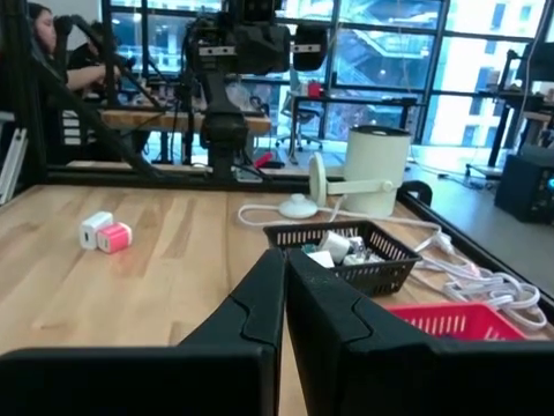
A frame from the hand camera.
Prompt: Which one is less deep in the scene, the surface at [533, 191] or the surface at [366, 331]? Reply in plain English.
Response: The surface at [366, 331].

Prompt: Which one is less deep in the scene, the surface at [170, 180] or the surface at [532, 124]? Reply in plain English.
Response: The surface at [170, 180].

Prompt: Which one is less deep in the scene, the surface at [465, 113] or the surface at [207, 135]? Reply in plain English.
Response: The surface at [207, 135].

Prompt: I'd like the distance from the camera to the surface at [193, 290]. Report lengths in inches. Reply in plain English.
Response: The camera is 16.6 in from the surface at [193, 290].

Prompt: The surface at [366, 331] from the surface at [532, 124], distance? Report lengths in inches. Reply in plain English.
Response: They're about 165.2 in apart.

